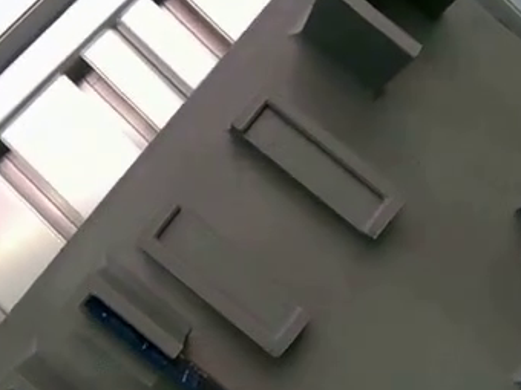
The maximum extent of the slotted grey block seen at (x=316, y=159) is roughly 0.056 metres.
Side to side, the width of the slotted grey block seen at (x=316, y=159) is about 0.018 metres.
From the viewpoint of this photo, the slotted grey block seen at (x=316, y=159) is 0.192 metres away.
